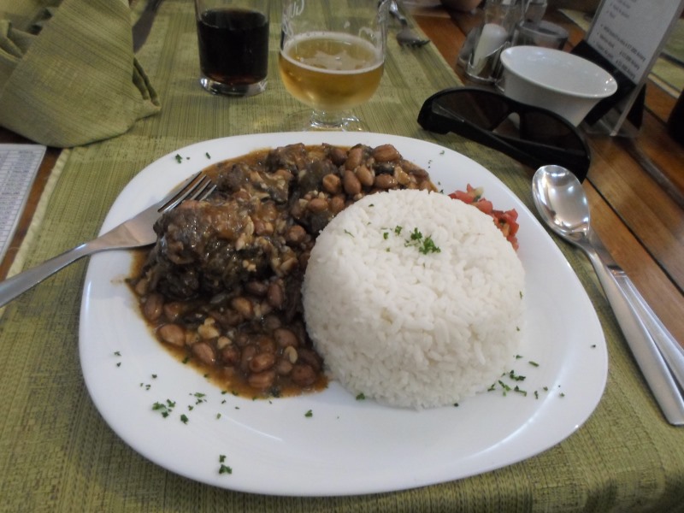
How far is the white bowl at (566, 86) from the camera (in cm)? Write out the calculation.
Edge pixels: (502, 51), (609, 97)
True size: about 11.0 cm
Apparent size = sqrt((609 - 502)^2 + (97 - 51)^2) = 116 px
Focal length: about 490 px
Depth = focal length * true size / apparent size = 490 * 11.0 / 116 = 46.5 cm
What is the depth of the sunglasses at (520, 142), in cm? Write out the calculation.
Edge pixels: (424, 101), (590, 161)
True size: about 15.2 cm
Apparent size = sqrt((590 - 424)^2 + (161 - 101)^2) = 177 px
Depth = focal length * true size / apparent size = 490 * 15.2 / 177 = 42.1 cm
